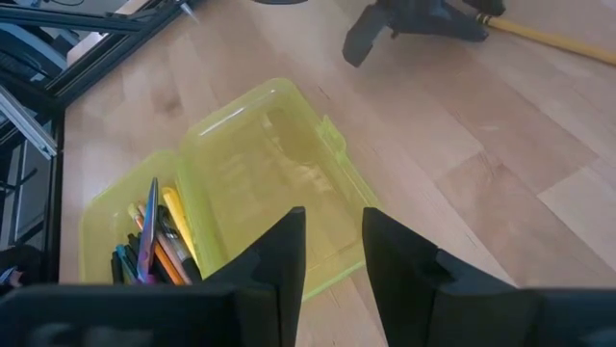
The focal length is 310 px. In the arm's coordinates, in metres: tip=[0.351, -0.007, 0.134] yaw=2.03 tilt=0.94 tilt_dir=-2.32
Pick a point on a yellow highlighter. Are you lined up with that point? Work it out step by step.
Yellow highlighter: at (169, 194)
Spot straight below the gripper: (408, 284)
Offset right in the picture: about -0.236 m
Offset up in the picture: about 0.105 m
Picture right, in the arm's axes = (cos(yaw), sin(yaw)) = (cos(2.03), sin(2.03)) = (-0.443, 0.896)
Picture up, in the arm's axes = (-sin(yaw), cos(yaw)) = (-0.896, -0.443)
Move = offset right * picture right + offset up * picture up = -0.236 * (-0.443, 0.896) + 0.105 * (-0.896, -0.443) = (0.010, -0.258) m
Target = tip + move = (0.351, -0.007) + (0.010, -0.258) = (0.361, -0.265) m
Distance to move = sqrt(0.010^2 + (-0.258)^2) = 0.258 m
Lined up (within 0.02 m)? 0.258 >= 0.02, so no
